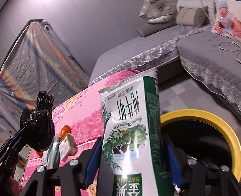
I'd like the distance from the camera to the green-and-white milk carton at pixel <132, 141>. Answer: approximately 0.092m
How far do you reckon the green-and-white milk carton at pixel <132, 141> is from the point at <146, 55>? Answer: approximately 1.034m
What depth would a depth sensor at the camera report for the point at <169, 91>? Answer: approximately 1.134m
